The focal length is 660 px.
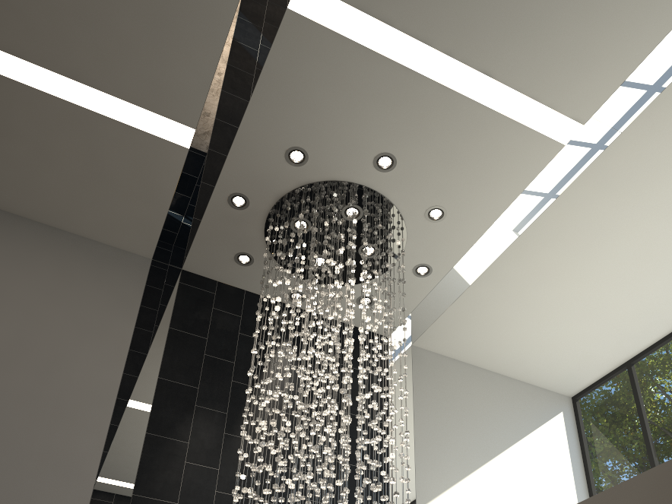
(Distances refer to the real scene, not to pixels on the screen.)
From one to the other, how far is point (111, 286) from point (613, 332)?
5156mm

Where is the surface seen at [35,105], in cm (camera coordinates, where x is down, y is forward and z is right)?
(-109, 534, -230)

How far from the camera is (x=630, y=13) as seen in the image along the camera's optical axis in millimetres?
4691

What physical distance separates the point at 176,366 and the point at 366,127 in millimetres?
2613

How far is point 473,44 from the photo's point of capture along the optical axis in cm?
488

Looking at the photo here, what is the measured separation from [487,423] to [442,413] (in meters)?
0.60

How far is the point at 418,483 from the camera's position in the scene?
6.15 metres

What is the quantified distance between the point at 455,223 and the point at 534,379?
109 inches

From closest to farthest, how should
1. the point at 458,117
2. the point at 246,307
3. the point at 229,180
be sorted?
the point at 458,117 < the point at 229,180 < the point at 246,307

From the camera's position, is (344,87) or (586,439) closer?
(344,87)

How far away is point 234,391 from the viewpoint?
19.5 ft

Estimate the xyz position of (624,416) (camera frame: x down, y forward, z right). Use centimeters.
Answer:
(181, 711, 321)

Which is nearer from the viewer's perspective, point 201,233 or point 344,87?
point 344,87

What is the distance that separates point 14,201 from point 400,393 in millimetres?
4097

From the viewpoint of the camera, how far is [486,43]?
4.87 metres

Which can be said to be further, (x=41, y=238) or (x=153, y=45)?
(x=41, y=238)

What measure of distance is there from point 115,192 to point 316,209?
180 cm

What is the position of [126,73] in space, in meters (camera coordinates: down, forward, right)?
(-1.26, 5.13, -1.52)

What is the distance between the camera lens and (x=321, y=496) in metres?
5.60

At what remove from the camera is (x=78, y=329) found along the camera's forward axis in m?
5.65

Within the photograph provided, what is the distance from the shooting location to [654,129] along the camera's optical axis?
5283 millimetres

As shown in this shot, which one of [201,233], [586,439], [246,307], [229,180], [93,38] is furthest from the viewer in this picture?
[586,439]

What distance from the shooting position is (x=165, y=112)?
5.34m
